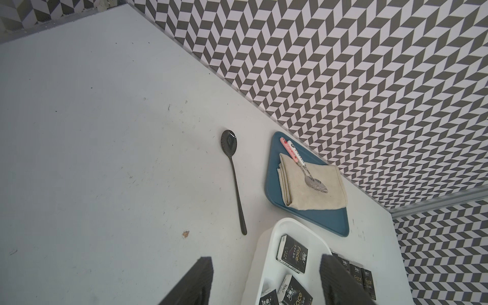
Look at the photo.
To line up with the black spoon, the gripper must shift left.
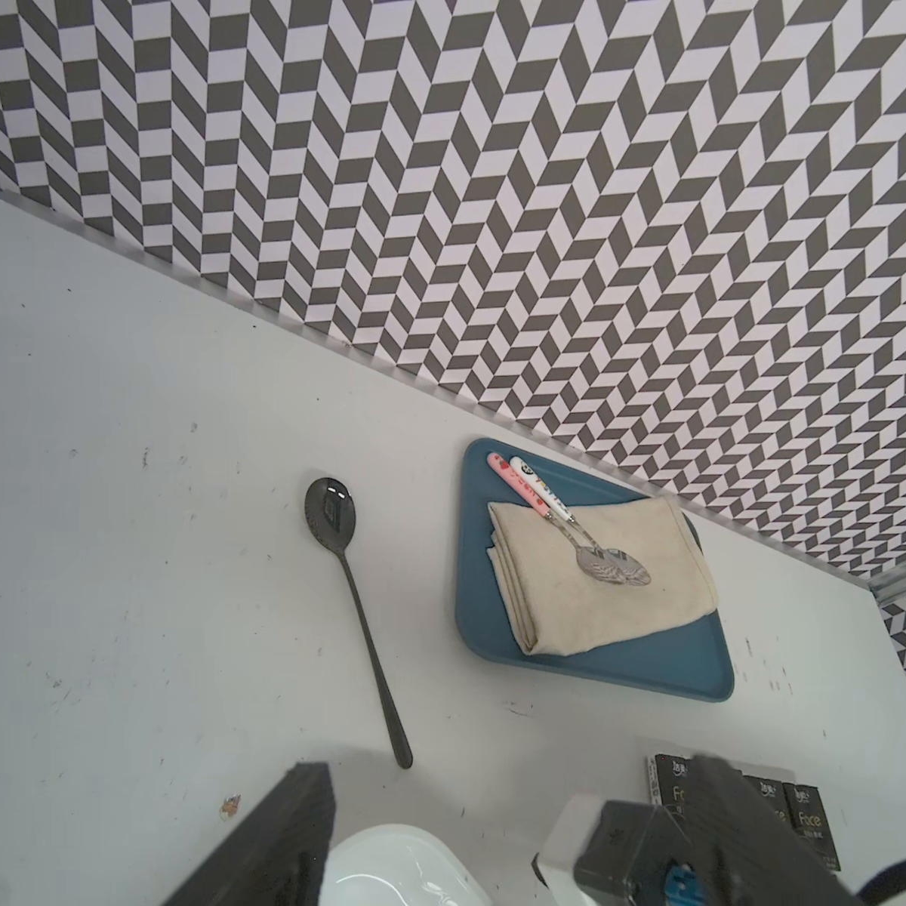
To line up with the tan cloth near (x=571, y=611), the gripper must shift right.
